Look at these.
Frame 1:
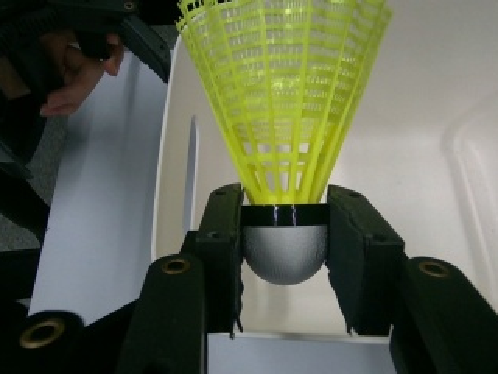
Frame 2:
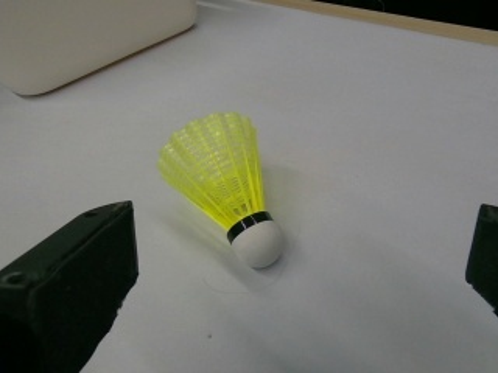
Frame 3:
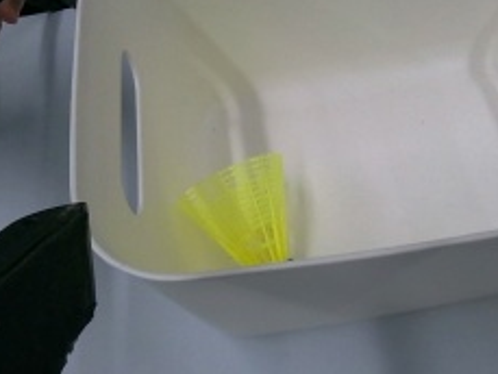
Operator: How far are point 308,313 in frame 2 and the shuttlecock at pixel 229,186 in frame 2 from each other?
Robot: I'd say 7.4 cm.
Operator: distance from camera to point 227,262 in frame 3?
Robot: 25.1 cm from the camera.
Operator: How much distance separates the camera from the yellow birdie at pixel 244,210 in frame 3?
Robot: Depth: 25.8 cm.
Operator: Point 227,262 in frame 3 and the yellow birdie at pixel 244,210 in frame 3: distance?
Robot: Looks like 3.0 cm.
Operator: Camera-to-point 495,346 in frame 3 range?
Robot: It's roughly 24.9 cm from the lens.
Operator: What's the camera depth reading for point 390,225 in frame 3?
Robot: 28.4 cm, roughly.
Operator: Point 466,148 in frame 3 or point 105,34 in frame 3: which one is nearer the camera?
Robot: Point 105,34 in frame 3 is closest.
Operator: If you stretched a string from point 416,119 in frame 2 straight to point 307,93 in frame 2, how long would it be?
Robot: Best guess: 9.5 cm.
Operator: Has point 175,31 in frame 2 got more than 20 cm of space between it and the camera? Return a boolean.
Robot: True
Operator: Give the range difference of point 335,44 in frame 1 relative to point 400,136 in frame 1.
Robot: Something like -23.6 cm.
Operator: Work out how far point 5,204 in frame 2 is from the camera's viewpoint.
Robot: It's roughly 24.8 cm from the lens.
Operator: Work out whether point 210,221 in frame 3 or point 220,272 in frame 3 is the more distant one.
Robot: Point 210,221 in frame 3 is the farther one.
